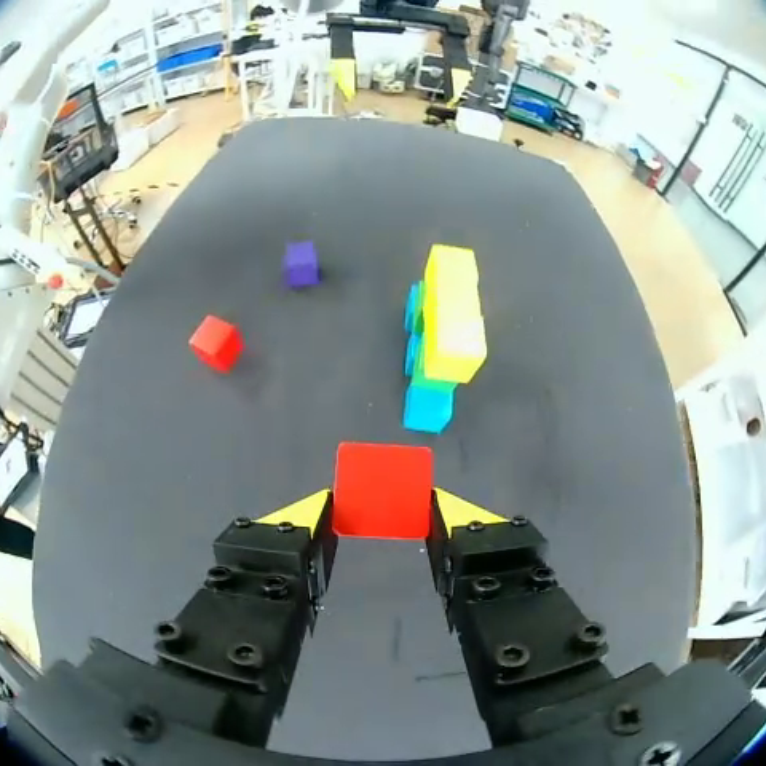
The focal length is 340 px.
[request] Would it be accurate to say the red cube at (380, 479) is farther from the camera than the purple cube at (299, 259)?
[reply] no
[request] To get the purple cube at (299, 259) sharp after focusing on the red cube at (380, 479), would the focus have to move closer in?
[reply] no
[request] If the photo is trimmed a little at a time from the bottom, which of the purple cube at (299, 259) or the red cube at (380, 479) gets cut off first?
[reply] the red cube
